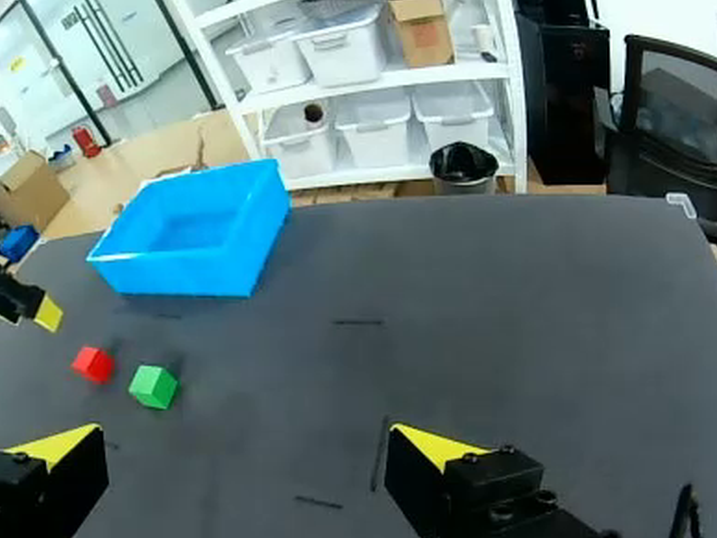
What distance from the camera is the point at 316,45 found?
116.1cm

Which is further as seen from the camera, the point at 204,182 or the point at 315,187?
the point at 315,187

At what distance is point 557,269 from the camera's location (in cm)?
34.0

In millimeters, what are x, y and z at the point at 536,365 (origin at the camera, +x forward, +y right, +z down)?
(280, 144, 71)

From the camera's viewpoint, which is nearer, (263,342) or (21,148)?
(263,342)

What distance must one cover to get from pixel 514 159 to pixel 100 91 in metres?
3.772

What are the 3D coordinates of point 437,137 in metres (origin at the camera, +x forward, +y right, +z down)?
(1.415, 0.316, -0.492)

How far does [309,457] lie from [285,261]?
0.742 feet

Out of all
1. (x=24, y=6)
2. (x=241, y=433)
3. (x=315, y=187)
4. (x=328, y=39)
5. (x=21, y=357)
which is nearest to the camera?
(x=241, y=433)

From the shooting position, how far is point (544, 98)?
1.298m

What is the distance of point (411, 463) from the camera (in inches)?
3.81

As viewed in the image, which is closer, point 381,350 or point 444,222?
point 381,350

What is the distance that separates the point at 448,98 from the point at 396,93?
21.4 centimetres

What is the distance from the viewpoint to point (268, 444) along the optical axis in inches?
10.93

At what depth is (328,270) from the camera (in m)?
0.404

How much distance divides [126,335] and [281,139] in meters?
1.255

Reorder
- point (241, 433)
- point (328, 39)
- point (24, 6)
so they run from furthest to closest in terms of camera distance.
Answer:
point (24, 6), point (328, 39), point (241, 433)

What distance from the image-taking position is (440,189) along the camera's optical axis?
1341 millimetres

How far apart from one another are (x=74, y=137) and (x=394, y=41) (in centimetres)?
371.2

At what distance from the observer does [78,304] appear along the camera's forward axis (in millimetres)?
465

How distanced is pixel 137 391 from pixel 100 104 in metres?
4.129

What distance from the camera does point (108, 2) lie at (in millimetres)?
2386

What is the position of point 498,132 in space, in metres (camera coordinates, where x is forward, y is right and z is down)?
(1.527, 0.618, -0.574)
